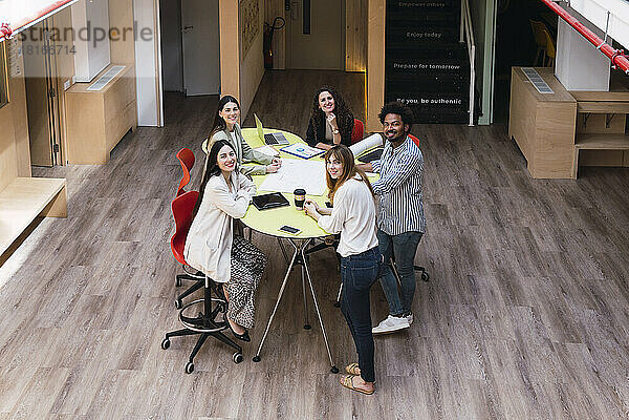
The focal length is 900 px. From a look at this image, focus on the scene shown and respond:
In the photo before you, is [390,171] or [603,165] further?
[603,165]

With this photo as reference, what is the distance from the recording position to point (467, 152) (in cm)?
1069

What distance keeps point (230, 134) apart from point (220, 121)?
0.14 meters

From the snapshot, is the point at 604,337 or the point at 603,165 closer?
the point at 604,337

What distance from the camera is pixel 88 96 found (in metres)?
9.94

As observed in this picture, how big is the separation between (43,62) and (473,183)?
473cm

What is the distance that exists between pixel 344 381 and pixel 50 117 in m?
5.47

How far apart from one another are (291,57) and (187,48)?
2.77 metres

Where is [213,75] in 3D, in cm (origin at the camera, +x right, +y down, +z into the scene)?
(-153, -204, 1363)

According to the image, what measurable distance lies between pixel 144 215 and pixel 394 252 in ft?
10.4

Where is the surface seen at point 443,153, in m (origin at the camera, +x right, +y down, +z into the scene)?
(1.53, -0.66, 10.66)

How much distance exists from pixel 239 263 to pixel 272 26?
10.00 m

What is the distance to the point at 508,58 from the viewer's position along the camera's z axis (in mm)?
15141

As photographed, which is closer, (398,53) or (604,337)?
(604,337)

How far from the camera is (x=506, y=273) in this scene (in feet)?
24.4

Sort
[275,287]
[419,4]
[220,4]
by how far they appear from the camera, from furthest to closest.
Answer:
[419,4], [220,4], [275,287]

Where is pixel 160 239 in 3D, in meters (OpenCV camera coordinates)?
(-1.38, 0.27, 8.07)

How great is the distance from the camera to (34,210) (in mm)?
7863

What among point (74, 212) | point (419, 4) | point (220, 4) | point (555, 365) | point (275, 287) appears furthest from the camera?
point (419, 4)

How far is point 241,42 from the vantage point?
11.7 meters

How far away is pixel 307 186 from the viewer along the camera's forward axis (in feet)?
22.0

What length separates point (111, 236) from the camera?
8125 mm

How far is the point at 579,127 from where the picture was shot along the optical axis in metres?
10.0
